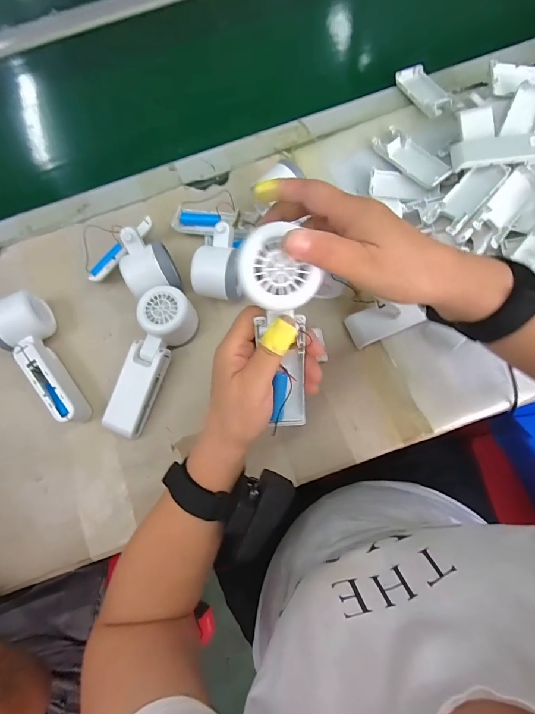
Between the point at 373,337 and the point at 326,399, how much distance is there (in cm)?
8.9

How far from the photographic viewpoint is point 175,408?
1.349 ft

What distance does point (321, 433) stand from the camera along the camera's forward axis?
1.296 ft

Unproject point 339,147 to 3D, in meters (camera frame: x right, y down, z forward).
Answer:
(0.093, -0.272, 0.462)

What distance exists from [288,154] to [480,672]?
20.57 inches

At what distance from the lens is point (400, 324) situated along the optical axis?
40.2 centimetres

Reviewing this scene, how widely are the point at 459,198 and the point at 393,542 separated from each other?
0.37 meters

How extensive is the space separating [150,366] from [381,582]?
291 millimetres

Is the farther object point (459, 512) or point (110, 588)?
point (459, 512)

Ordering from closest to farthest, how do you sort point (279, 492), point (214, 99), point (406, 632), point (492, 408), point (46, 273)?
point (406, 632) < point (279, 492) < point (492, 408) < point (46, 273) < point (214, 99)

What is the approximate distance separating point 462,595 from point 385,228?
9.39 inches

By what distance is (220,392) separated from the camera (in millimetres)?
269

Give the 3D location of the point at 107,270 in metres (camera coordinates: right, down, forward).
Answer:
(-0.189, -0.102, 0.418)

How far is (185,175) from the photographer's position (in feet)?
1.54

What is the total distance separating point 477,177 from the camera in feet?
1.34

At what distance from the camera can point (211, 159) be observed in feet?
1.56

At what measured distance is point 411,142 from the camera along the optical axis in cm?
44.7

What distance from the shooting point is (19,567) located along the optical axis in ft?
1.21

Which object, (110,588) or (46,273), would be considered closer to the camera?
(110,588)

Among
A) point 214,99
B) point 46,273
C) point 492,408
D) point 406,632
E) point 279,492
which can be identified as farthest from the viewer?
point 214,99

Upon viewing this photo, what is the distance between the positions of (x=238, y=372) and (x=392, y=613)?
194 mm

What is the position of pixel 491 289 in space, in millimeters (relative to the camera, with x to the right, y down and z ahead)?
(145, -44, 229)
